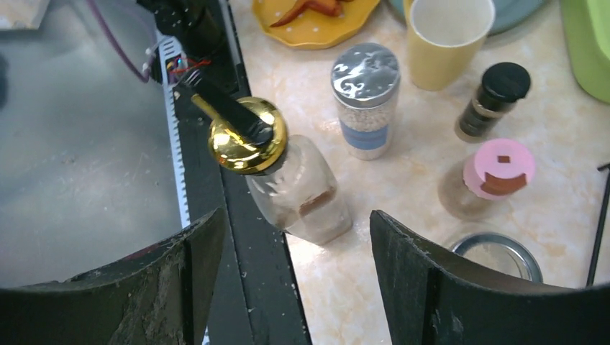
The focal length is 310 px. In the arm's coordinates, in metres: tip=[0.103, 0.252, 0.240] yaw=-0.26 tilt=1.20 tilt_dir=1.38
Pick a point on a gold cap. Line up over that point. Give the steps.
Gold cap: at (247, 158)
Where the gripper would land: (335, 254)
Offset right in the image ≈ -0.016 m
Offset up in the image ≈ 0.020 m
Image right, in the arm's axes = (cos(yaw), sin(yaw)) = (cos(-0.26), sin(-0.26)) = (0.966, -0.257)
Image up, in the arm's axes = (-sin(yaw), cos(yaw)) = (0.257, 0.966)
Move = offset right × image right + offset up × image up = -0.016 × (0.966, -0.257) + 0.020 × (0.257, 0.966) = (-0.010, 0.023) m
New position = tip + move = (0.103, 0.252) + (-0.010, 0.023) = (0.093, 0.275) m
Length of the move = √((-0.010)² + 0.023²) = 0.025 m
Lined up before the move (within 0.02 m)? 0.025 ≥ 0.02, so no
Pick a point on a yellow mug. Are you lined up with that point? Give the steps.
Yellow mug: at (449, 24)
Where the gripper would land: (335, 254)
Offset right in the image ≈ 0.146 m
Offset up in the image ≈ 0.251 m
Image right, in the arm's axes = (cos(yaw), sin(yaw)) = (cos(-0.26), sin(-0.26)) = (0.966, -0.257)
Image up, in the arm's axes = (-sin(yaw), cos(yaw)) = (0.257, 0.966)
Move = offset right × image right + offset up × image up = 0.146 × (0.966, -0.257) + 0.251 × (0.257, 0.966) = (0.206, 0.205) m
New position = tip + move = (0.103, 0.252) + (0.206, 0.205) = (0.309, 0.457) m
Length of the move = √(0.206² + 0.205²) = 0.291 m
Lined up (within 0.02 m)? 0.291 ≥ 0.02, so no
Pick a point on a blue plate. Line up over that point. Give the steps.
Blue plate: at (507, 17)
Where the gripper would land: (335, 254)
Offset right in the image ≈ 0.230 m
Offset up in the image ≈ 0.286 m
Image right, in the arm's axes = (cos(yaw), sin(yaw)) = (cos(-0.26), sin(-0.26)) = (0.966, -0.257)
Image up, in the arm's axes = (-sin(yaw), cos(yaw)) = (0.257, 0.966)
Move = offset right × image right + offset up × image up = 0.230 × (0.966, -0.257) + 0.286 × (0.257, 0.966) = (0.296, 0.217) m
New position = tip + move = (0.103, 0.252) + (0.296, 0.217) = (0.399, 0.469) m
Length of the move = √(0.296² + 0.217²) = 0.367 m
Lined up before the move (within 0.02 m)? 0.367 ≥ 0.02, so no
